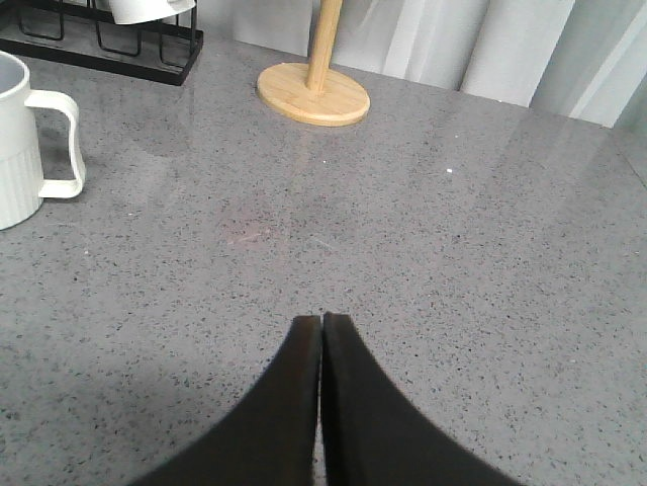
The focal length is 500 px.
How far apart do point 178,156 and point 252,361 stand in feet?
0.715

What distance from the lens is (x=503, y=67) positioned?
66.0cm

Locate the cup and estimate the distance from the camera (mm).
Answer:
(31, 143), 325 mm

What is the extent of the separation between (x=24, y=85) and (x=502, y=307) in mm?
357

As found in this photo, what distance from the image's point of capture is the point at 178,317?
31.1 centimetres

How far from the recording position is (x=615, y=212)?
52.7 cm

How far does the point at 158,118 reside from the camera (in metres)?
0.478

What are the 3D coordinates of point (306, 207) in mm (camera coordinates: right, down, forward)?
(-11, -21, 422)

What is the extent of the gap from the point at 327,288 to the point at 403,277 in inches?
2.54

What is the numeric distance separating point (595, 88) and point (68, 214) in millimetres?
650

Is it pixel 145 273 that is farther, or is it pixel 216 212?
pixel 216 212

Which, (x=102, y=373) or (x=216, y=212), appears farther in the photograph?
(x=216, y=212)

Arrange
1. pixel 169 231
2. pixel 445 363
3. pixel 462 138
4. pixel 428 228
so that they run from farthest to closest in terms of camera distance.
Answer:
pixel 462 138, pixel 428 228, pixel 169 231, pixel 445 363

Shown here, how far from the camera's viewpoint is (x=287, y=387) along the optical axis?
81 mm

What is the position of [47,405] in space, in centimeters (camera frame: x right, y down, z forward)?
(-13.9, 8.8, 25.5)

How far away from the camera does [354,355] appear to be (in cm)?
9.2

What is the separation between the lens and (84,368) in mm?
274

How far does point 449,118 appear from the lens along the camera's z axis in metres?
0.611
